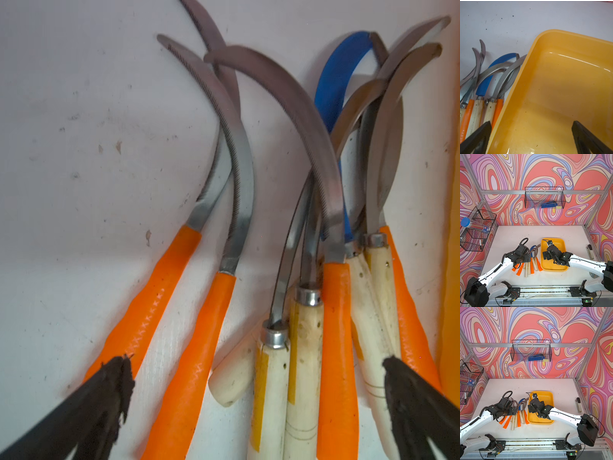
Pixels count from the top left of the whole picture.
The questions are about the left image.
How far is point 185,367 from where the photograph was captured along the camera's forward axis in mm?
178

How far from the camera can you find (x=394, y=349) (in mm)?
157

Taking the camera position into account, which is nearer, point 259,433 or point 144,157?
point 259,433

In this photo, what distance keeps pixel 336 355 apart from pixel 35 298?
0.204 meters

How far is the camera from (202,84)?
0.186 meters

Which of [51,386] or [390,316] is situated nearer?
[390,316]

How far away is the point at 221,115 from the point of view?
0.187 metres

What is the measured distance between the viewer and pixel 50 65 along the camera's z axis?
18.8cm

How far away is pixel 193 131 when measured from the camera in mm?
191

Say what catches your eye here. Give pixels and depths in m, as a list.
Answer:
- blue blade [341,72]: 0.184 m

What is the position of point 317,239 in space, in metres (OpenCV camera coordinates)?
(0.057, 0.006, 0.160)

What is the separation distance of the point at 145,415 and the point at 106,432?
124 millimetres

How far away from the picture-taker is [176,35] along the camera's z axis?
19.0cm

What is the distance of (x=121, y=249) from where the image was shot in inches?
7.51

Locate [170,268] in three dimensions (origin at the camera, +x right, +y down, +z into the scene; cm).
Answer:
(-4.0, 2.5, 18.2)

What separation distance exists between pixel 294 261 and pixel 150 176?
11.9 cm

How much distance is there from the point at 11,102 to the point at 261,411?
0.253 meters
